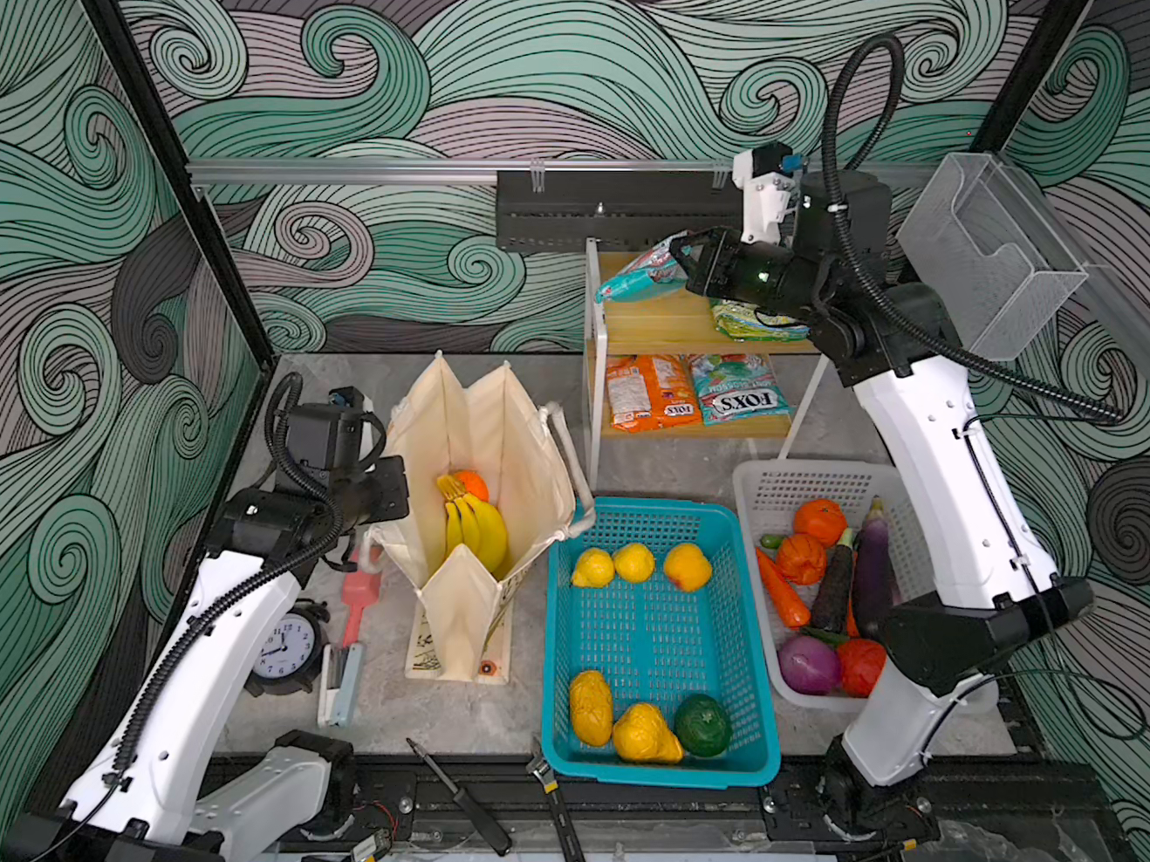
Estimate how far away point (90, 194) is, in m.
0.80
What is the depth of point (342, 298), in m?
1.16
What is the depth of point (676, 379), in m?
0.94
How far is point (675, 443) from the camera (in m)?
1.10
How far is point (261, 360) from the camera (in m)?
1.25
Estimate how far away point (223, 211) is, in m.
1.04
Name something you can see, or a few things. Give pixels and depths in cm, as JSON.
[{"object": "orange tangerine", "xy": [471, 482], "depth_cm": 98.2}, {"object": "cream floral tote bag", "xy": [493, 474], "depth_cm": 104.3}, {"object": "orange Fox's candy bag", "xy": [644, 393], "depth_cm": 93.6}]
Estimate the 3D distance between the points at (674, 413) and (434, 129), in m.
0.55
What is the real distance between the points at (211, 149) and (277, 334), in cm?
37.4
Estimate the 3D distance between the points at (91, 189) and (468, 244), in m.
0.53
